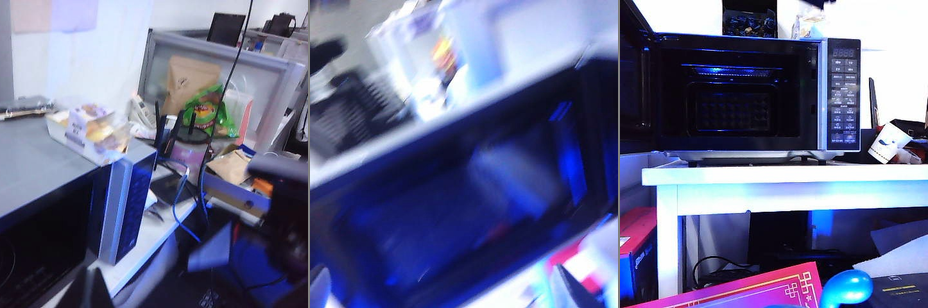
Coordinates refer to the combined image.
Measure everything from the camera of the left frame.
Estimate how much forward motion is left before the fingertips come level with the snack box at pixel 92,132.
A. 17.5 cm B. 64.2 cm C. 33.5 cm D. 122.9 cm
C
